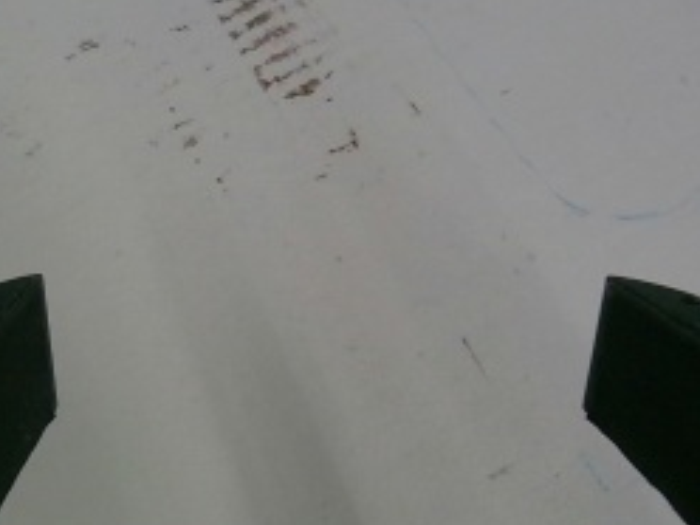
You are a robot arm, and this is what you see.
The depth of the surface at (111, 4) is 0.279 meters.
The depth of the surface at (184, 60) is 0.268 meters.
The depth of the surface at (215, 512) is 0.196 meters.
The depth of the surface at (410, 88) is 0.269 meters.
The depth of the surface at (687, 235) is 0.250 meters.
The depth of the surface at (311, 261) is 0.234 meters.
